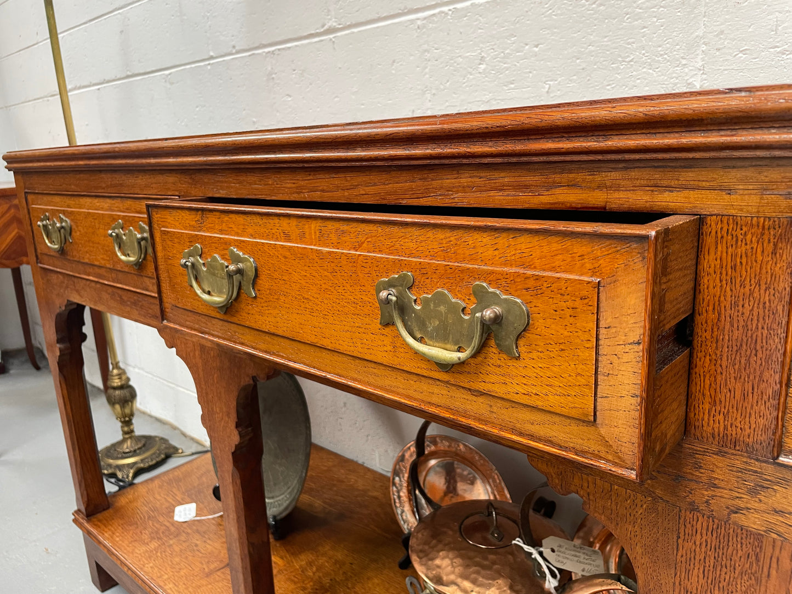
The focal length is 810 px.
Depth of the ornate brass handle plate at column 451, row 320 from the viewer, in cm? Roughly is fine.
I'd say 67 cm.
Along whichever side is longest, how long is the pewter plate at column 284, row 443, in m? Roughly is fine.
My estimate is 0.24 m.
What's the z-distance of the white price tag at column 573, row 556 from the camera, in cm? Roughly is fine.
About 97 cm.
